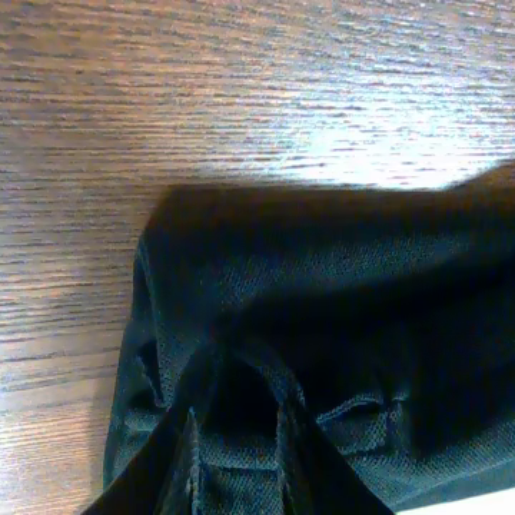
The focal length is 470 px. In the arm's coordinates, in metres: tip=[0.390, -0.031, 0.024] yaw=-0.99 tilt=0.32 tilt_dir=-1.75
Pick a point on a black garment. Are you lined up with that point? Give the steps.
Black garment: pixel (419, 345)
Where the gripper would land: (220, 352)
Gap right in the picture ≈ 0.059 m
Gap up in the picture ≈ -0.019 m
Picture right, in the arm's axes = (cos(yaw), sin(yaw)) = (cos(-0.99), sin(-0.99)) = (0.549, -0.836)
Picture up, in the arm's axes = (-sin(yaw), cos(yaw)) = (0.836, 0.549)
Move = gap right × picture right + gap up × picture up = 0.059 × (0.549, -0.836) + (-0.019) × (0.836, 0.549) = (0.017, -0.060) m
Goal = tip + move = (0.390, -0.031) + (0.017, -0.060) = (0.407, -0.091) m
Length of the move = √(0.017² + (-0.060)²) = 0.062 m
Lined up (within 0.02 m)? 0.062 ≥ 0.02, so no
